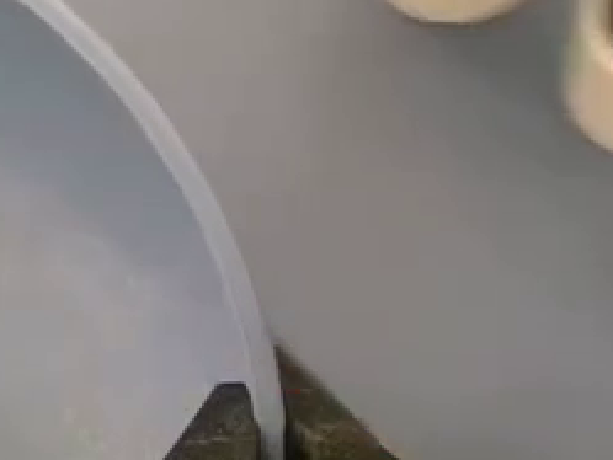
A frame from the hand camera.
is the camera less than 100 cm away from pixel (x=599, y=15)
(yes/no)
Yes
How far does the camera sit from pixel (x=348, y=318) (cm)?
~46.7 cm
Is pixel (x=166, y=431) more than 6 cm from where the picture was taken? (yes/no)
Yes
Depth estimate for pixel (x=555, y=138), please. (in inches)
~19.0 in
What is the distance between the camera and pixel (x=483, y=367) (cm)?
~44.2 cm
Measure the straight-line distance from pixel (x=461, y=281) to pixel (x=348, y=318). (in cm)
~6.6 cm
